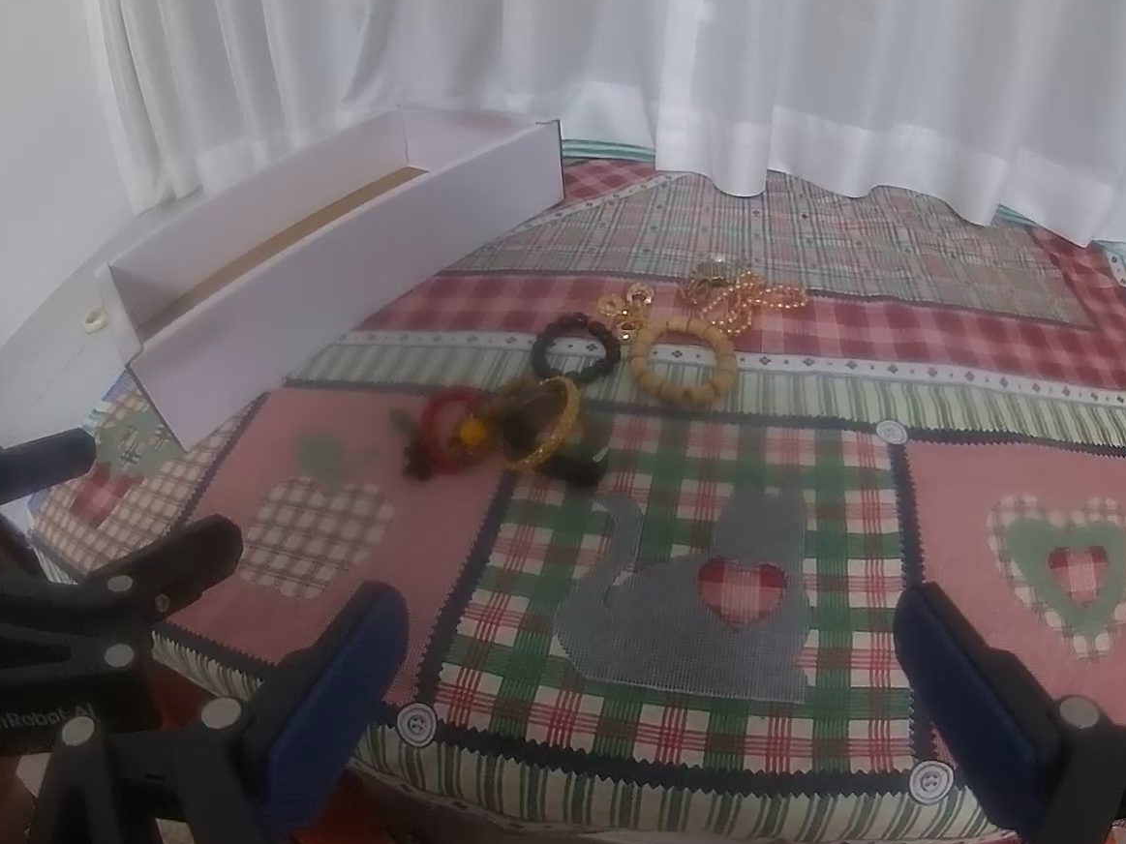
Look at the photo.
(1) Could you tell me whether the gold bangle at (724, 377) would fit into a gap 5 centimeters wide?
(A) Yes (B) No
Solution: B
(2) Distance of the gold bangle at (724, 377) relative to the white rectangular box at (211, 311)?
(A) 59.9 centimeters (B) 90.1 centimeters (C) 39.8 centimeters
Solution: C
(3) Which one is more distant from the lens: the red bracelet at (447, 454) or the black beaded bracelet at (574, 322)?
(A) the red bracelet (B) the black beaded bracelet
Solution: B
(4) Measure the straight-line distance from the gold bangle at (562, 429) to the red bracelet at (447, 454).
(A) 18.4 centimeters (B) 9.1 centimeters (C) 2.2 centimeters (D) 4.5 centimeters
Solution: B
